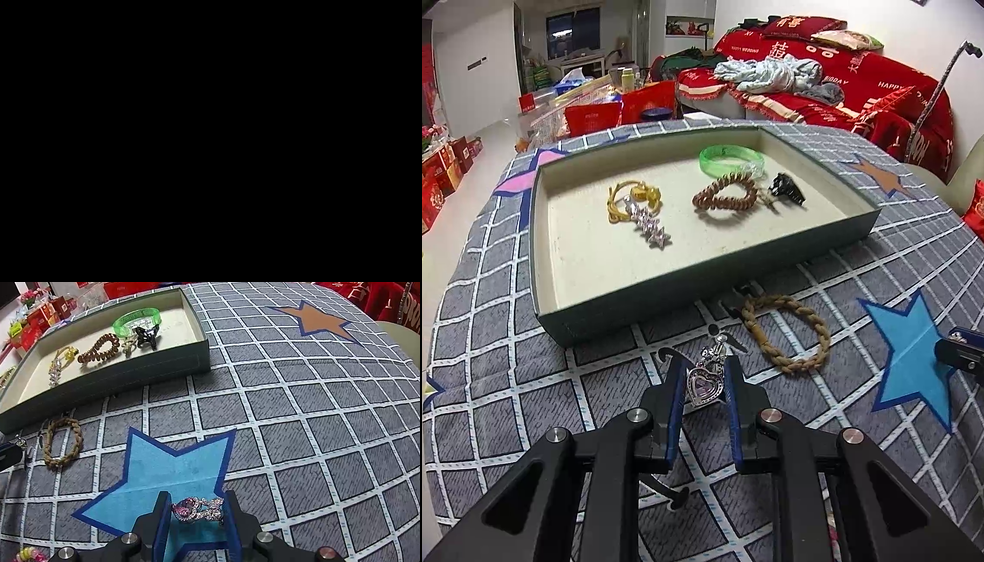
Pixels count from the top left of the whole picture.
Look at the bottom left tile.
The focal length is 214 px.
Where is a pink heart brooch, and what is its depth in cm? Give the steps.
Location: (198, 508)
Edges: (198, 497), (198, 519)
Apparent span = 519 - 497 = 22 px
Physical span: about 1.3 cm
Depth = focal length * physical span / apparent span = 214 * 1.3 / 22 = 12.6 cm
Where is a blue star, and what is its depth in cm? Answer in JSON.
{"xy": [160, 464], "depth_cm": 15.3}
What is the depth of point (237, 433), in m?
0.159
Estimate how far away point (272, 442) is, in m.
0.151
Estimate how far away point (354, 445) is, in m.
0.139
